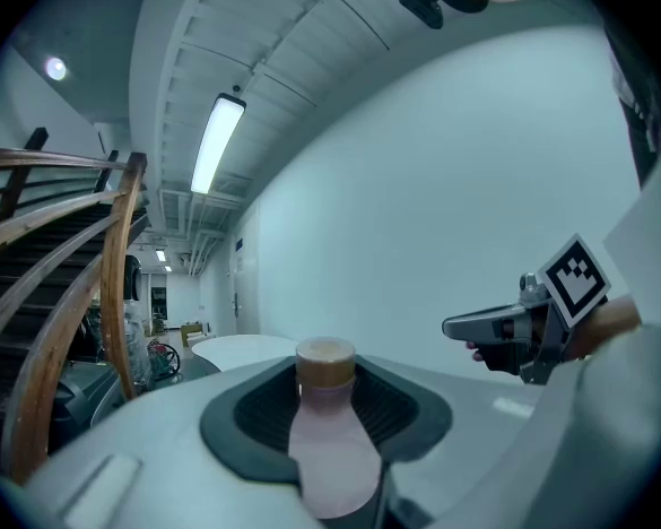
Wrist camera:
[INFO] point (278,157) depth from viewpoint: 139.4 centimeters
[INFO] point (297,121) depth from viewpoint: 120.5 centimeters
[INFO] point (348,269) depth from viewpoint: 81.0 centimeters
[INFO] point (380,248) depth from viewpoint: 70.3 centimeters
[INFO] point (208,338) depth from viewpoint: 303.2 centimeters
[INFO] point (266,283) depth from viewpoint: 138.9 centimeters
